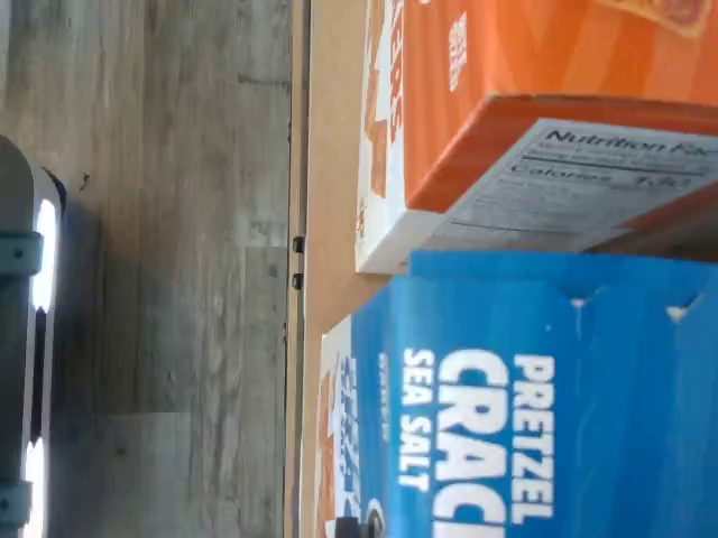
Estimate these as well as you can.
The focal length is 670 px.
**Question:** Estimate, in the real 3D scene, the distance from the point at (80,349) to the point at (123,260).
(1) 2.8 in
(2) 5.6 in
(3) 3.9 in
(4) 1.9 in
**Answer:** (2) 5.6 in

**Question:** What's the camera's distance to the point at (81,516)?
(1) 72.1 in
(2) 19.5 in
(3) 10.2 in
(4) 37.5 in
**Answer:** (4) 37.5 in

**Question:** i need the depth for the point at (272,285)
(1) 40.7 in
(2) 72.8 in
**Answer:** (1) 40.7 in

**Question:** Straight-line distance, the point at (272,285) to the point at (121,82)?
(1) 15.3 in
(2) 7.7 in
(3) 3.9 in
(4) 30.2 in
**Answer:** (1) 15.3 in

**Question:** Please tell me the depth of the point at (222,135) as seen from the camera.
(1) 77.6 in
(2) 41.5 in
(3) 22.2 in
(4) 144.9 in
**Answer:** (2) 41.5 in

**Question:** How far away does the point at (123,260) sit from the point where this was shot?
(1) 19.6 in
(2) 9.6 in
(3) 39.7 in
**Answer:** (3) 39.7 in

